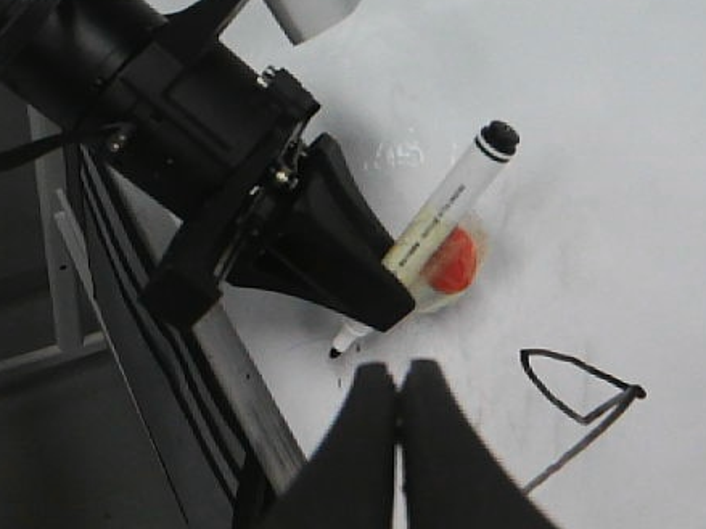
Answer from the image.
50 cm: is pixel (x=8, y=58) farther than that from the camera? No
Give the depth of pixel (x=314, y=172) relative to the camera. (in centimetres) 30.4 cm
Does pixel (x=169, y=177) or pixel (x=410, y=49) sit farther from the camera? Pixel (x=410, y=49)
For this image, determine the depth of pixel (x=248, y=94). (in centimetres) 28.0 cm
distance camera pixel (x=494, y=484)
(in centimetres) 7.9 cm
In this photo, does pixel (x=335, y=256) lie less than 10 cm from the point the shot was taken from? No
